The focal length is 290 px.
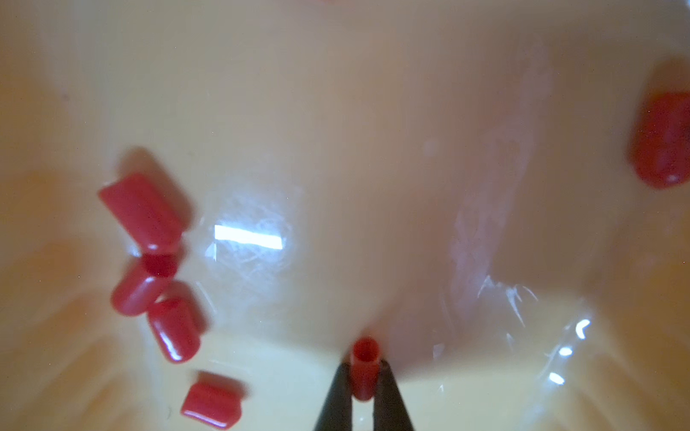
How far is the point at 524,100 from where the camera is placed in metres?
0.061

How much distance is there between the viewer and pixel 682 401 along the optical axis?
0.210 ft

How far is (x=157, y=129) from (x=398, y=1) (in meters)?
0.057

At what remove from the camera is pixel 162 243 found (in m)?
0.071

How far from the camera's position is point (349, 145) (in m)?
0.066

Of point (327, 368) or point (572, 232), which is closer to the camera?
point (572, 232)

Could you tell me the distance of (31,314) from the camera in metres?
0.066

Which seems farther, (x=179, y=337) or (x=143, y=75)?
(x=179, y=337)

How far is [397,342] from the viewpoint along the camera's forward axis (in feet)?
0.297

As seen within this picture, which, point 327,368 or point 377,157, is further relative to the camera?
point 327,368

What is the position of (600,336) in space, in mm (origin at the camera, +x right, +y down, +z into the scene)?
(77, 34, 83)

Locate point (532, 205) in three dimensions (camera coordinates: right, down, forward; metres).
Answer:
(0.047, -0.002, 0.070)

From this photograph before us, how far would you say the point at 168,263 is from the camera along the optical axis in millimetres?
78

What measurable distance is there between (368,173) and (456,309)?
0.048m

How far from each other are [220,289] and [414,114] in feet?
0.223

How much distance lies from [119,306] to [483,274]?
3.79 inches

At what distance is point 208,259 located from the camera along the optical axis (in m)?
0.080

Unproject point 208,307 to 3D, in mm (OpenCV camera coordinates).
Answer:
(-40, 25, 87)

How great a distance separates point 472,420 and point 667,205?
0.089 m

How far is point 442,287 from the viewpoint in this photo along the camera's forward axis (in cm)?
8.1

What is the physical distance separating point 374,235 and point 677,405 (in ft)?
0.269
